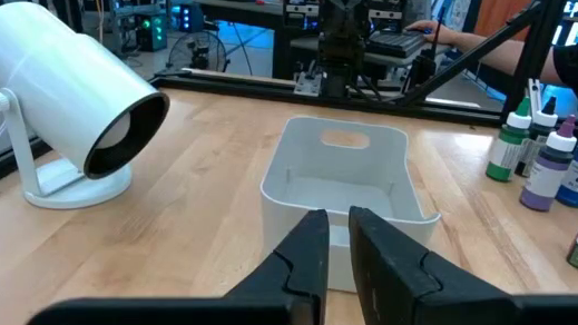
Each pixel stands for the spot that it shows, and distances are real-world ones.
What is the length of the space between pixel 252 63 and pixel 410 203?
3187 mm

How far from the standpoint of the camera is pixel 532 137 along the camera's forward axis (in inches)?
19.27

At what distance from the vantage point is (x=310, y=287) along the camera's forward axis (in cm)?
6.2

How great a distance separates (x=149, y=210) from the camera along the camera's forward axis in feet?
1.253

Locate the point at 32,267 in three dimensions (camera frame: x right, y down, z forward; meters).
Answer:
(-0.209, 0.086, 0.302)

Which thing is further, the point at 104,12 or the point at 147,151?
the point at 104,12

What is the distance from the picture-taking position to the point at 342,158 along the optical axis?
445 millimetres

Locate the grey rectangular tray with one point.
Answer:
(344, 173)

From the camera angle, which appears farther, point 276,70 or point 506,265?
point 276,70

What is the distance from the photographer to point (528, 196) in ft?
1.443

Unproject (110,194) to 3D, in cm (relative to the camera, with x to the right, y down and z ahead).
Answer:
(-19.0, 3.4, 39.2)

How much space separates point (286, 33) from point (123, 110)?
0.889m

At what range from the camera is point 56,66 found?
321 mm

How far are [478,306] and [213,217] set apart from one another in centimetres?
35.5

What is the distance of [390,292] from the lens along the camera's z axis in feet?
0.235

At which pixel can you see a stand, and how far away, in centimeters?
(21, 146), 34.0 centimeters

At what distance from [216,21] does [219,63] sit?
7.098 feet

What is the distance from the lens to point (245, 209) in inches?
15.62

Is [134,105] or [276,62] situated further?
[276,62]
